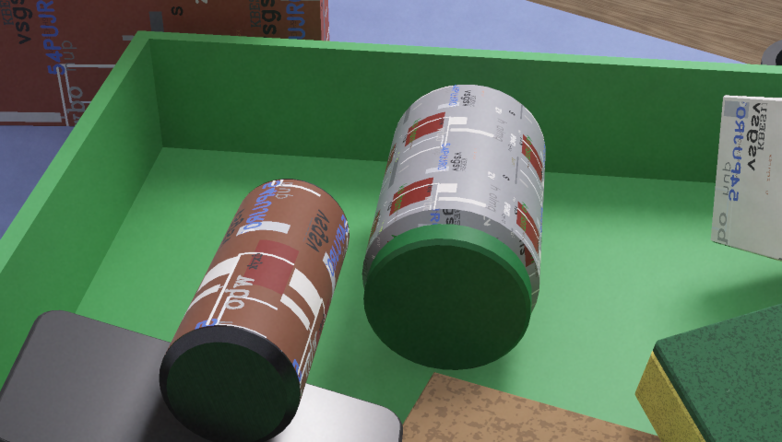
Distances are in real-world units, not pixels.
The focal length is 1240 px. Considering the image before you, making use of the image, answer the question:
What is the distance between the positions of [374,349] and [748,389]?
0.18 metres

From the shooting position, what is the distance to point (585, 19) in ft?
2.91

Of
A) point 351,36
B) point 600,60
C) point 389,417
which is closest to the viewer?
point 389,417

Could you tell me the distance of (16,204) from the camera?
2.281 feet

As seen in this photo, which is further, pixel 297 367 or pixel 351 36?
pixel 351 36

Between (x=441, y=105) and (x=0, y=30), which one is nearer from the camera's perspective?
(x=441, y=105)

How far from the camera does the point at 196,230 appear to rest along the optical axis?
2.195 feet

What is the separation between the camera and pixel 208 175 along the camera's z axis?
2.343 feet

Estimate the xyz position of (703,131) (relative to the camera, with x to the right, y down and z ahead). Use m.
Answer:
(0.174, -0.050, 0.688)

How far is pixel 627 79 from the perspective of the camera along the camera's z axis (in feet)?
2.22

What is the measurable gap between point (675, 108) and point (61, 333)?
1.192 ft

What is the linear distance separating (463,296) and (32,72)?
34.2cm

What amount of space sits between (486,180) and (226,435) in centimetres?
17.8

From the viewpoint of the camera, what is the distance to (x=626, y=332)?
1.962ft

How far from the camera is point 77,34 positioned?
0.73 meters

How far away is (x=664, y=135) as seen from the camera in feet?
2.27

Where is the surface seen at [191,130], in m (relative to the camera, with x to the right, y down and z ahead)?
(-0.118, -0.054, 0.730)
